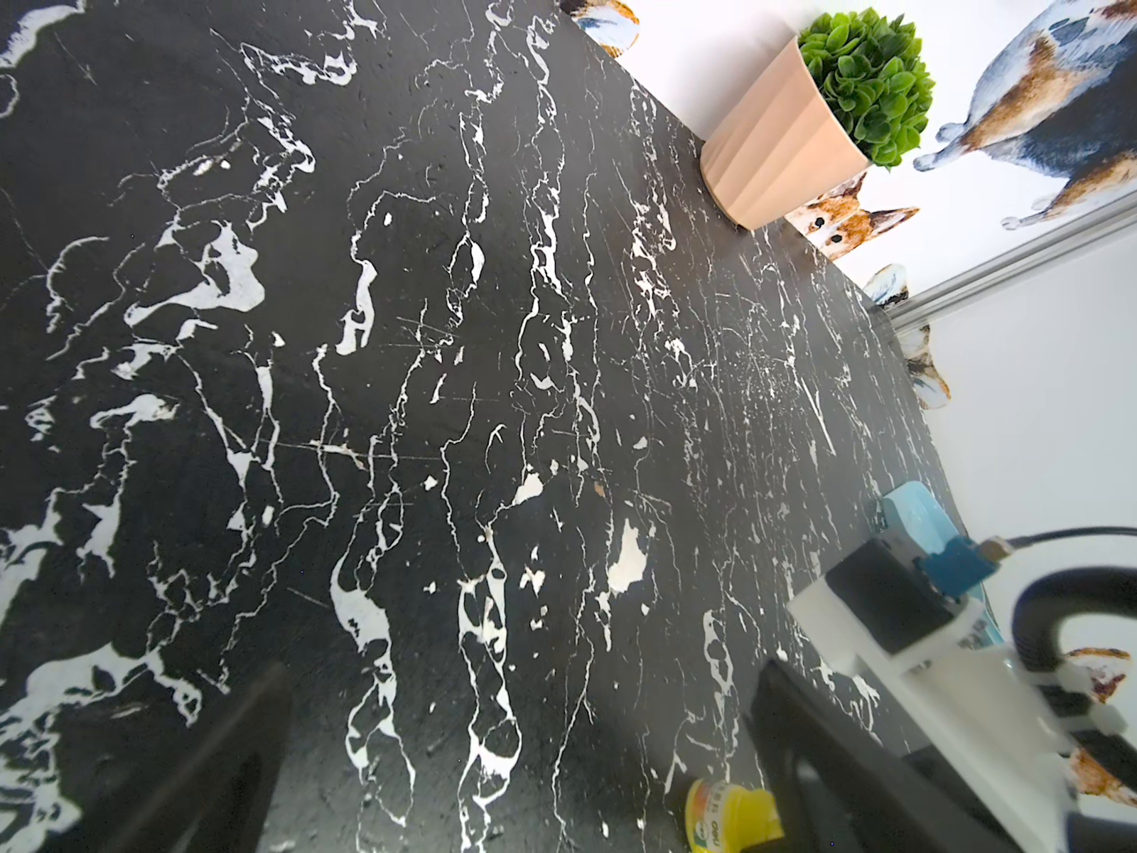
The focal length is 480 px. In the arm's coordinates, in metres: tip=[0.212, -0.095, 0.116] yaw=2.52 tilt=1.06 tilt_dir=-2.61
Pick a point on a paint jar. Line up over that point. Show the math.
Paint jar: at (732, 819)
Spot straight below the gripper: (354, 676)
Gap right in the image ≈ 0.176 m
Gap up in the image ≈ -0.056 m
Image right, in the arm's axes = (cos(yaw), sin(yaw)) = (cos(2.52), sin(2.52)) = (-0.813, 0.582)
Image up, in the arm's axes = (-sin(yaw), cos(yaw)) = (-0.582, -0.813)
Move = gap right × image right + gap up × image up = 0.176 × (-0.813, 0.582) + (-0.056) × (-0.582, -0.813) = (-0.110, 0.148) m
Goal = tip + move = (0.212, -0.095) + (-0.110, 0.148) = (0.102, 0.053) m
Distance to move = √((-0.110)² + 0.148²) = 0.184 m
Already lined up (within 0.02 m)? 0.184 ≥ 0.02, so no
